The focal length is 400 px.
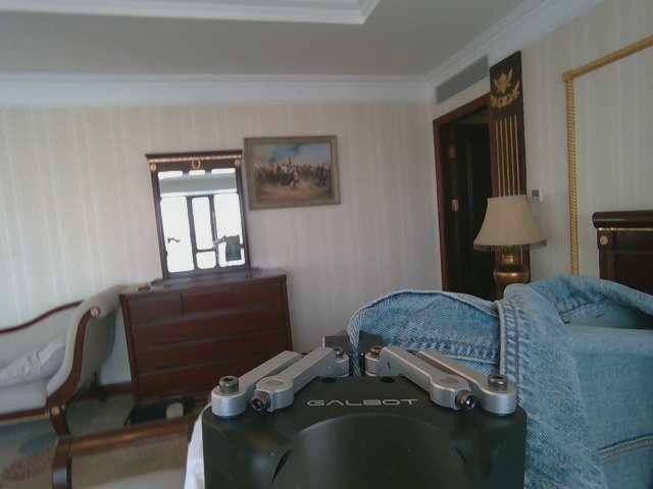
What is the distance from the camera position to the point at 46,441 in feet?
8.399

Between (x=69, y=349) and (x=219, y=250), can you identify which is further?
(x=219, y=250)

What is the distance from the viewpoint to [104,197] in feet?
10.348

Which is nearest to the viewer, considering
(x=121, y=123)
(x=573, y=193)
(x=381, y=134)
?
(x=573, y=193)

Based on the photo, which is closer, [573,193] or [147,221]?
[573,193]

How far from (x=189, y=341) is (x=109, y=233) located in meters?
1.117

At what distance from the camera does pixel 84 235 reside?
10.286 ft

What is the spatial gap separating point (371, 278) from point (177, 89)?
7.657ft

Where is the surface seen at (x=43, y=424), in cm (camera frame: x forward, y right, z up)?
(278.2, -198.7, -122.4)

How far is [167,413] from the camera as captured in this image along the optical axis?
275.4 centimetres

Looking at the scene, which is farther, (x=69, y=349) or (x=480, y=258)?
(x=480, y=258)

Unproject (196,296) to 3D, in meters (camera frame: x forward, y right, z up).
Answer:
(2.904, -0.951, -0.344)

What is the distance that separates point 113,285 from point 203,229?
835 millimetres

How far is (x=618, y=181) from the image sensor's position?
2069 mm

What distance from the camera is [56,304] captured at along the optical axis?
3.114 metres

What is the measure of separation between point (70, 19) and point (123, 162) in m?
1.128

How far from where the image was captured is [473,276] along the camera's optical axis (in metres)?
3.862

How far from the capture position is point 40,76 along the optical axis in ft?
9.689

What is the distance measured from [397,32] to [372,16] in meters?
0.322

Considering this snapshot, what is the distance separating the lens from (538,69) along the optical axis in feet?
8.276

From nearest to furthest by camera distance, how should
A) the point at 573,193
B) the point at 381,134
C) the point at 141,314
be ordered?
the point at 573,193, the point at 141,314, the point at 381,134

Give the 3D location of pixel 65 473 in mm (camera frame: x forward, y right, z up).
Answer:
(1346, -885, -757)

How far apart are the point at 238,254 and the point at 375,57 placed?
77.09 inches
